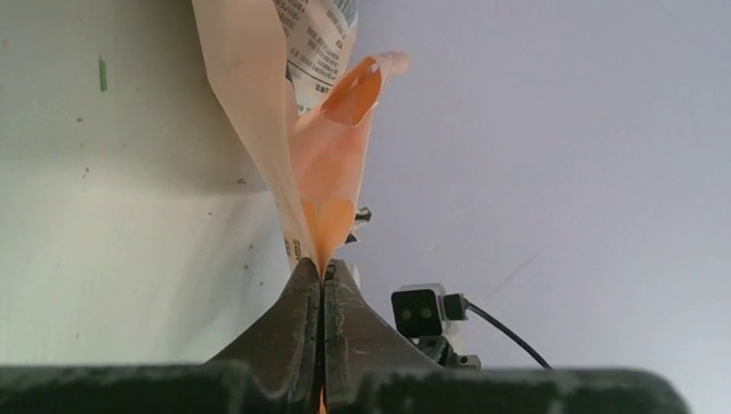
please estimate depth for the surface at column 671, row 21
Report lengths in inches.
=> Approximately 27.0in.
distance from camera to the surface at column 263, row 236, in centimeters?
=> Approximately 41.0cm.
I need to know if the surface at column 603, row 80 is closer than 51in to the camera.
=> Yep.
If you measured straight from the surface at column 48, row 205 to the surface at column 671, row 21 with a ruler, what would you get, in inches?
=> Approximately 29.8in.
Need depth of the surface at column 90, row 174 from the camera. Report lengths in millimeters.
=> Approximately 153mm.
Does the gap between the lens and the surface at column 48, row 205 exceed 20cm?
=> Nope.
